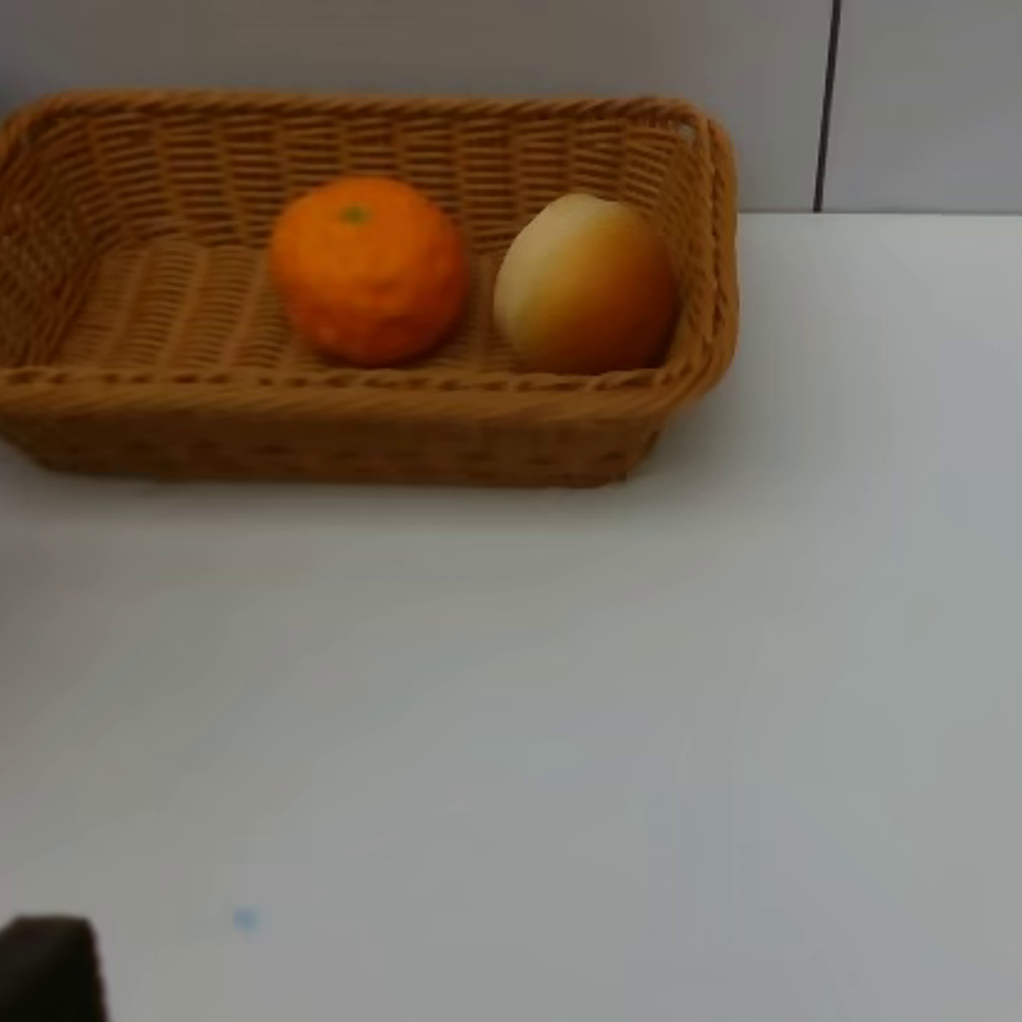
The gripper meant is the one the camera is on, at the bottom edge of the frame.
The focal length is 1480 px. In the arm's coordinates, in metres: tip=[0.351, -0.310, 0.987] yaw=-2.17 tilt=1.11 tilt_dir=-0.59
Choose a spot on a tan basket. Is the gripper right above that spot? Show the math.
Tan basket: at (335, 440)
Going straight down, the gripper lands: below the picture
Offset right in the picture ~ -0.113 m
Offset up in the picture ~ 0.334 m
Picture right, in the arm's axes = (cos(yaw), sin(yaw)) = (cos(-2.17), sin(-2.17)) = (-0.564, -0.826)
Picture up, in the arm's axes = (-sin(yaw), cos(yaw)) = (0.826, -0.564)
Move = offset right * picture right + offset up * picture up = -0.113 * (-0.564, -0.826) + 0.334 * (0.826, -0.564) = (0.340, -0.095) m
New position = tip + move = (0.351, -0.310) + (0.340, -0.095) = (0.691, -0.405) m
Distance to move = sqrt(0.340**2 + (-0.095)**2) = 0.353 m
Lined up (within 0.02 m)? 0.353 >= 0.02, so no
